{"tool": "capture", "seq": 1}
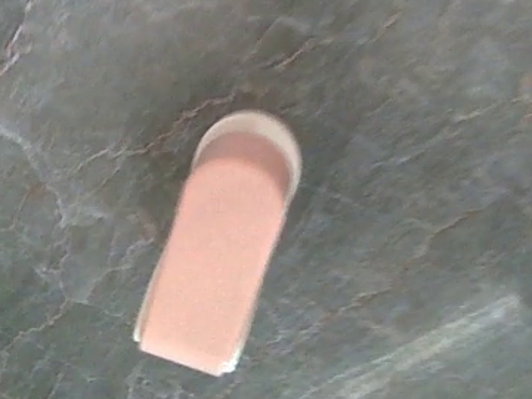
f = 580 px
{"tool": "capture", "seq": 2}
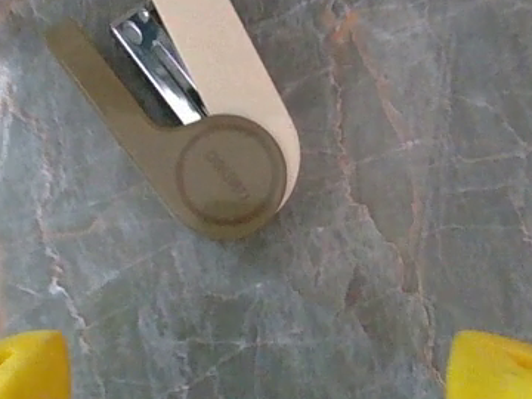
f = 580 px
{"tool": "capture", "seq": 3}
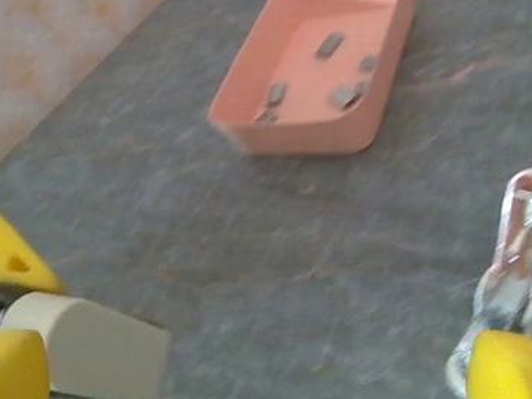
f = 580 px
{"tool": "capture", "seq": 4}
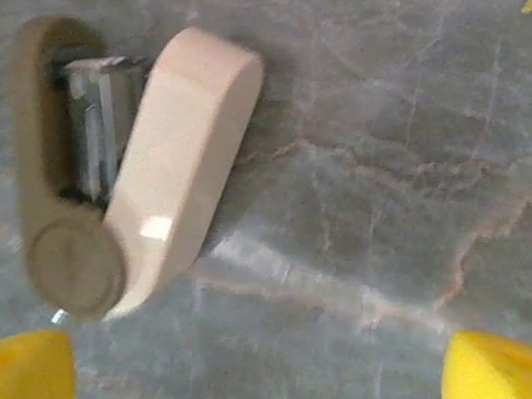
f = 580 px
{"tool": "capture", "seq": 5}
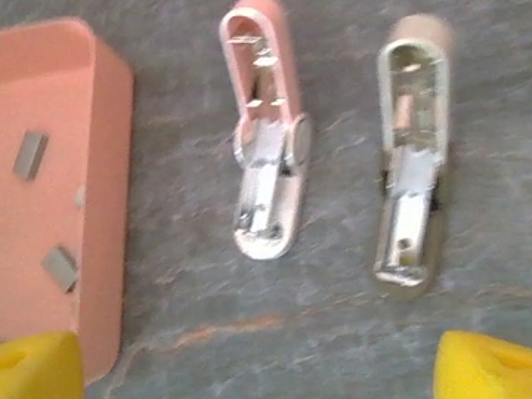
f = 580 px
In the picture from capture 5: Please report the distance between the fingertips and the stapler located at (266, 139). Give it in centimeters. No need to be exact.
17
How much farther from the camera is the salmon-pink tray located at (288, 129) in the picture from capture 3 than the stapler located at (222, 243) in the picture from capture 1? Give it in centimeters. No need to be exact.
28
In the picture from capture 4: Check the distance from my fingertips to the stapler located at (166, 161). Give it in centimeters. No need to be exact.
4
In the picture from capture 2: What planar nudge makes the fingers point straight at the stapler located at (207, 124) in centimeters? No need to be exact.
left 1, up 2
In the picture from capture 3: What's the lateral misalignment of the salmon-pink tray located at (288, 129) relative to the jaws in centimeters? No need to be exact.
right 2
